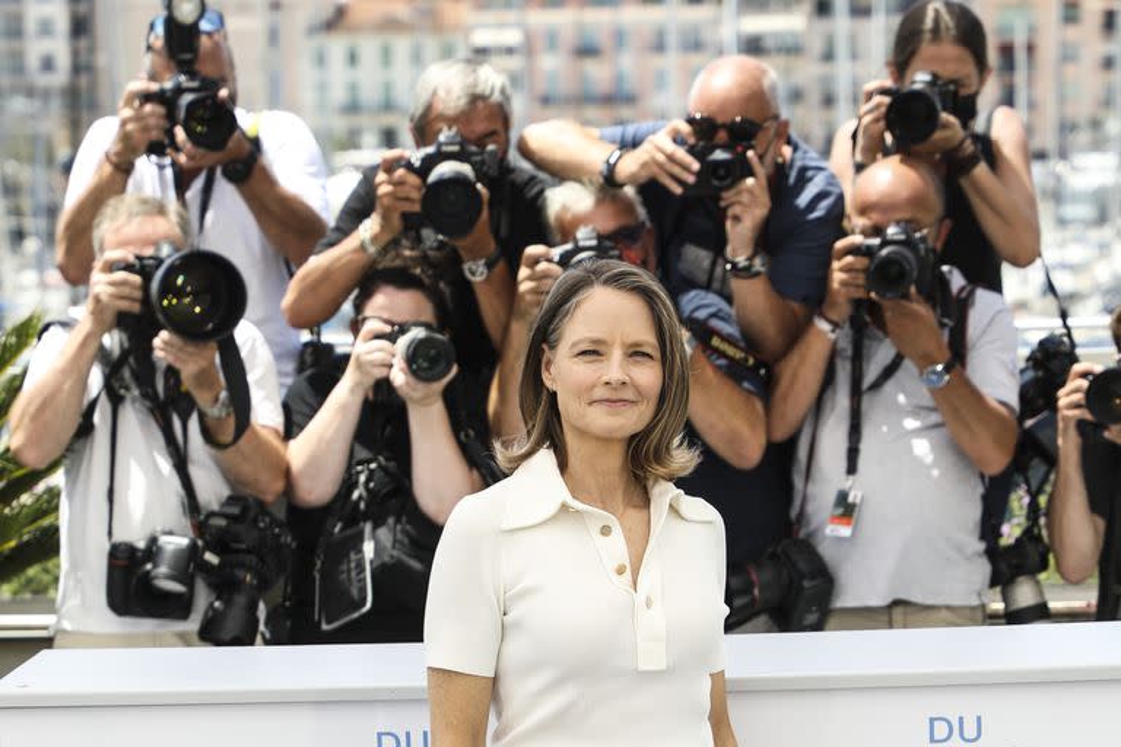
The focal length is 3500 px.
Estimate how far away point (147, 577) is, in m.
6.98
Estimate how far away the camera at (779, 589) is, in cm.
728.9
